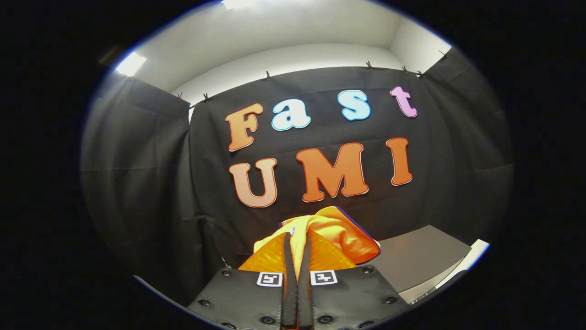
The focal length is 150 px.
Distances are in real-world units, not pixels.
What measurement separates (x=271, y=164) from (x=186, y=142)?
861mm

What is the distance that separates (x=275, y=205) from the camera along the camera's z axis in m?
0.95

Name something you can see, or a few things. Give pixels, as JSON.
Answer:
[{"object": "black cloth wall", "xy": [151, 183]}, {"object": "flat grey panel", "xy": [421, 259]}]

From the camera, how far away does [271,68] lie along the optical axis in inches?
60.35

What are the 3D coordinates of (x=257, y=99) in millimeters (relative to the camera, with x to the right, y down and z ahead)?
(-335, -698, 1109)

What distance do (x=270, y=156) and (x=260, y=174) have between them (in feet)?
0.51

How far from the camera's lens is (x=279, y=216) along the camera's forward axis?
3.082 ft

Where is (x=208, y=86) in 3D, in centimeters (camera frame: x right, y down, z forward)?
(-135.3, -149.8, 166.4)

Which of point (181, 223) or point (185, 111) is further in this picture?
point (185, 111)

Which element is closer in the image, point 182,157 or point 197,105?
point 182,157

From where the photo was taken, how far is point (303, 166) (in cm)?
94.4

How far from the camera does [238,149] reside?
1.07 m

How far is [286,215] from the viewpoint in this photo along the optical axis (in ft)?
3.05

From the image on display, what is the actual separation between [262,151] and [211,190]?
1.775 feet

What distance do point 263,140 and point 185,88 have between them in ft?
8.58

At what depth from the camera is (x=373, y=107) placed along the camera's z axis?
3.007ft

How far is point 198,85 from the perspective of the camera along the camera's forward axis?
1.73m

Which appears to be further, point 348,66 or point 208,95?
point 208,95
